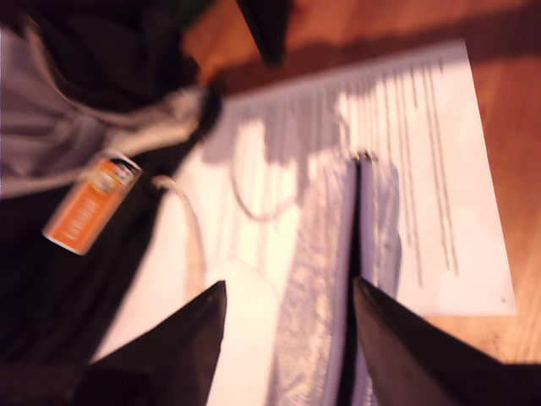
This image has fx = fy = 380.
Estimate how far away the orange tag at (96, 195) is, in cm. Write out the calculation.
Actual size ≈ 10.2 cm
Endpoints: (61, 246), (125, 155)
Size in pixels = √((125 - 61)² + (246 - 155)²) = 111 px
Distance from the camera = focal length · actual size / size in pixels = 380 · 10.2 / 111 = 34.9 cm
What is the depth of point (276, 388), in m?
0.246
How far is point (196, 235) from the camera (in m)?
0.321
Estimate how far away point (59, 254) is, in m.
0.364
